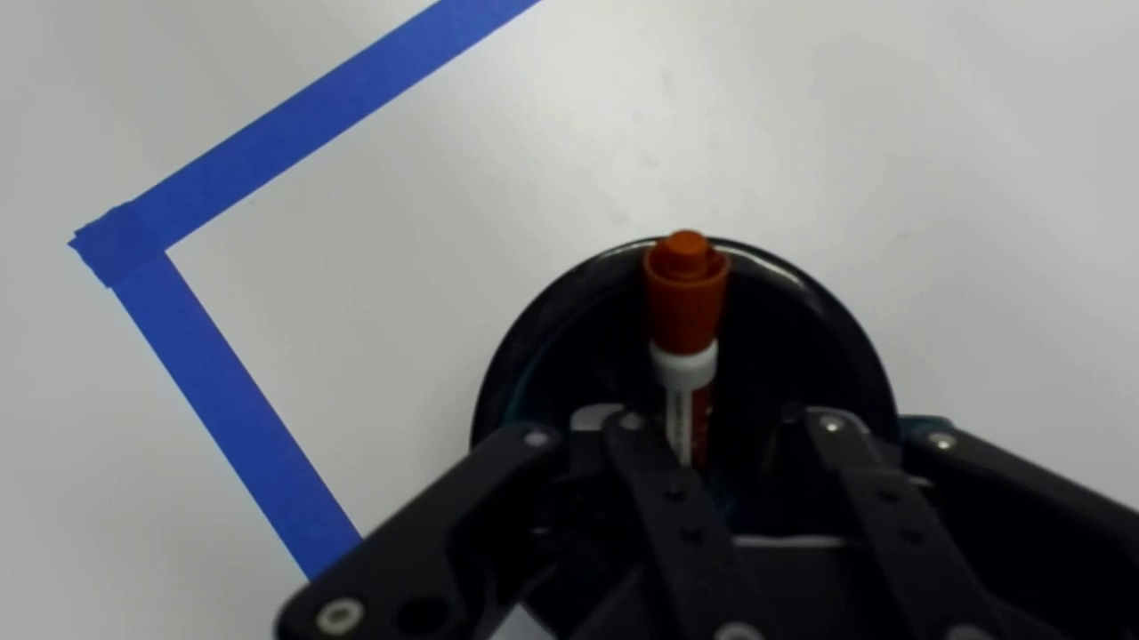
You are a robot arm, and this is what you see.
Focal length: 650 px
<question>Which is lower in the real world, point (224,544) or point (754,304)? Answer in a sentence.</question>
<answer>It's point (224,544).</answer>
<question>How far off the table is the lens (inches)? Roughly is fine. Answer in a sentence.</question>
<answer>The camera is at 10 inches.</answer>
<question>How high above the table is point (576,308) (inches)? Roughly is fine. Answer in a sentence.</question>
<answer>It's 4 inches up.</answer>
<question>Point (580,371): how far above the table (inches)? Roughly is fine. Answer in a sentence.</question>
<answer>Its height is 3 inches.</answer>
